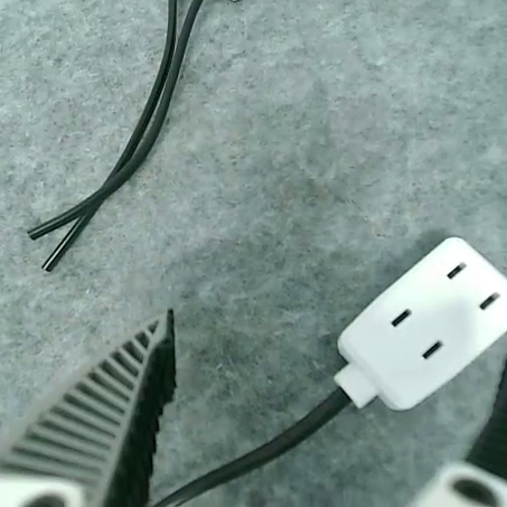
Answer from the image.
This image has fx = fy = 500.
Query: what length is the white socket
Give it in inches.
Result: 1.9
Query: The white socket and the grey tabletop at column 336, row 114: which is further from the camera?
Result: grey tabletop
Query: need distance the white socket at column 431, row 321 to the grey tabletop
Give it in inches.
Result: 3.5
